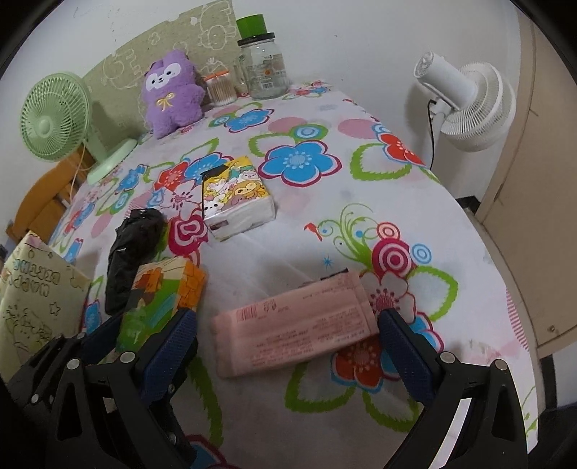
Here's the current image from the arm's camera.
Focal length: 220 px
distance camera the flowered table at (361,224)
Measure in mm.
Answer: Around 151 mm
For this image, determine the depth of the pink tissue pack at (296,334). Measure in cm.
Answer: Around 10.8 cm
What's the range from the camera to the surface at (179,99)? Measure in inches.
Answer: Around 13.3 in
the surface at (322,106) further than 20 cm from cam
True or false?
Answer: True
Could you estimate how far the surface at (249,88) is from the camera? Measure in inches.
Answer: Around 14.0 in
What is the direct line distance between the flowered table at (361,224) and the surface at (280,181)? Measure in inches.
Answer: Around 3.3 in
